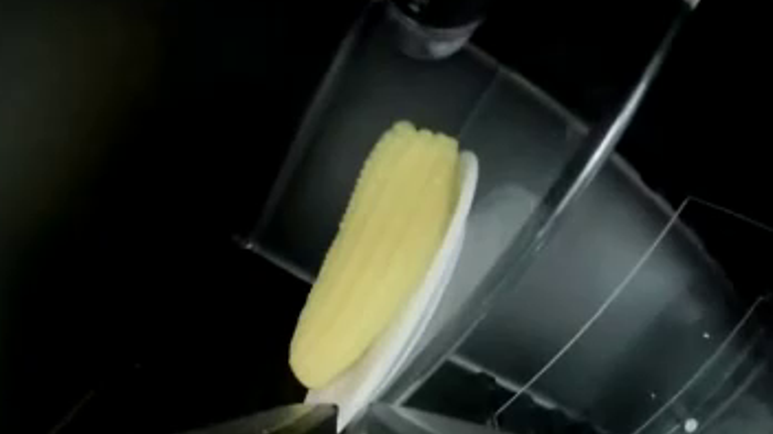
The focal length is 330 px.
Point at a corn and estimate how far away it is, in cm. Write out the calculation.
Location: (395, 219)
Edges: (333, 242), (420, 279)
Size in pixels = √((420 - 333)² + (279 - 242)²) = 95 px
True size ≈ 4.2 cm
Depth = focal length · true size / size in pixels = 330 · 4.2 / 95 = 14.6 cm
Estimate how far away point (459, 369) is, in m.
0.36
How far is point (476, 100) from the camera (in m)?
0.28
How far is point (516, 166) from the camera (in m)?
0.29
